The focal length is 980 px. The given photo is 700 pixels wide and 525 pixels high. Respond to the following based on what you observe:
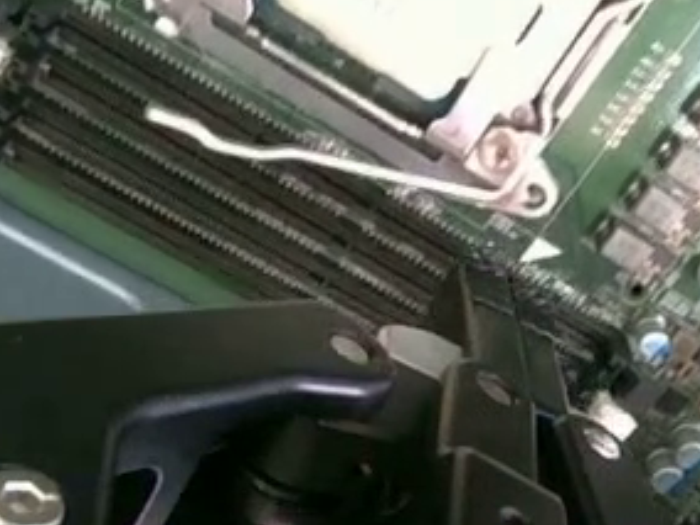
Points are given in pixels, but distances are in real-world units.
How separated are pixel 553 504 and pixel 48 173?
150 millimetres

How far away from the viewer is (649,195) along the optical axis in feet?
0.647

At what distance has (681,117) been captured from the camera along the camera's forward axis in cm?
19.7

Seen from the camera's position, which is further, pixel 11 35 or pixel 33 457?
pixel 11 35

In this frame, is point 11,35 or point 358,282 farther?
point 358,282

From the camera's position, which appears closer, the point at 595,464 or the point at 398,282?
the point at 595,464

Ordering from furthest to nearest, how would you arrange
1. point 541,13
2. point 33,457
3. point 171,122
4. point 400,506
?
point 171,122 → point 541,13 → point 400,506 → point 33,457

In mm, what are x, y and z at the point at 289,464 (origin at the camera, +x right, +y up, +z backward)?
(-7, -22, -106)

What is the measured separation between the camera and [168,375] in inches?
3.71

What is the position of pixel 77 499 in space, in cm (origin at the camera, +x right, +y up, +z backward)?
(-2.1, -1.8, -7.5)

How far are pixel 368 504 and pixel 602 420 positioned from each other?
0.110 meters

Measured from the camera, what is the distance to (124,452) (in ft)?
0.284

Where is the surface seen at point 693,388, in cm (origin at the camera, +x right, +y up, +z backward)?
(8.0, -2.9, -22.2)

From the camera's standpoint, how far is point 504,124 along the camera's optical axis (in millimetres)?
196

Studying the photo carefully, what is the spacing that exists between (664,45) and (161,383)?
0.448 ft

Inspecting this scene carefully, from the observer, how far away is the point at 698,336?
0.710 ft

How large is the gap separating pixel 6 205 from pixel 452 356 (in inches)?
4.91

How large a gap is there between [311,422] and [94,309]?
117mm

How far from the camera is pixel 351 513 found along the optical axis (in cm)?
11.0

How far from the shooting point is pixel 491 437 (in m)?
0.107

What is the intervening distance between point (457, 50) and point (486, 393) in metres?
0.091

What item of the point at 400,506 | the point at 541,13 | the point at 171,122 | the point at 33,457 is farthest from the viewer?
the point at 171,122

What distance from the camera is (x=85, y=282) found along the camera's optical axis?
21.5 centimetres
